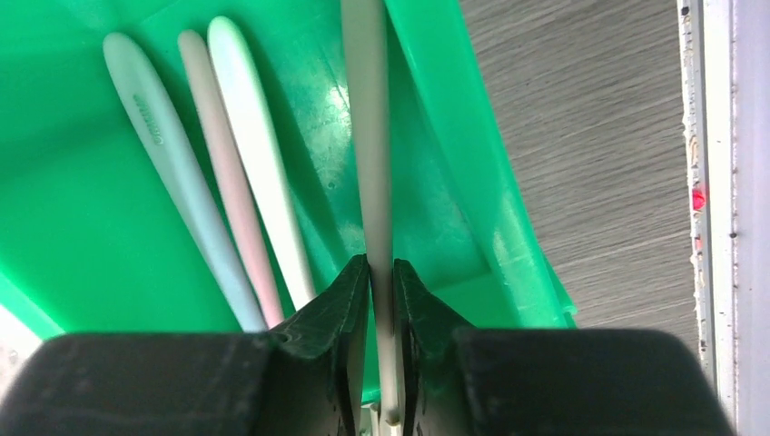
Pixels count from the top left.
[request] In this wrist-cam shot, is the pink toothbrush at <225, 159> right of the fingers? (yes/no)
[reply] no
